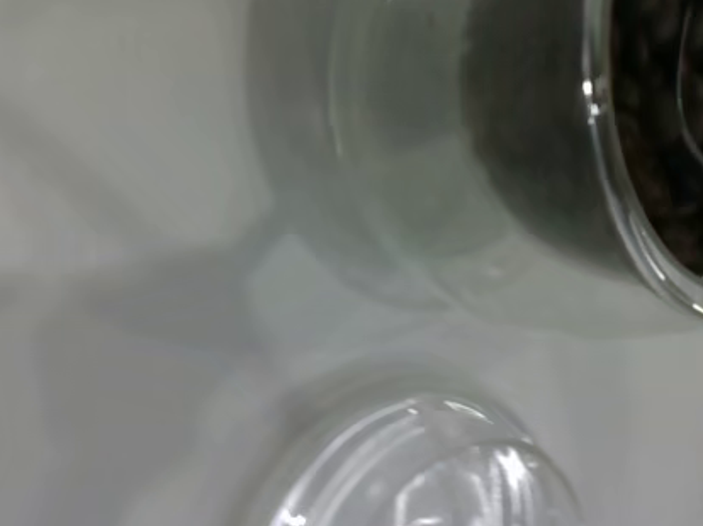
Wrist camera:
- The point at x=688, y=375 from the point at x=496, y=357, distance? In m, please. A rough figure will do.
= 0.08
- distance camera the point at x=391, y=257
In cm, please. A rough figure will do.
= 24
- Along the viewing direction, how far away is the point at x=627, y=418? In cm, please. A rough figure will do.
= 29
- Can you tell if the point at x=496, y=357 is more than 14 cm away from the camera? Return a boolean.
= True
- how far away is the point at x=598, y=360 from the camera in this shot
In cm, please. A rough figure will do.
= 29
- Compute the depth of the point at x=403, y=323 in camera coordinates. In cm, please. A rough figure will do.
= 24
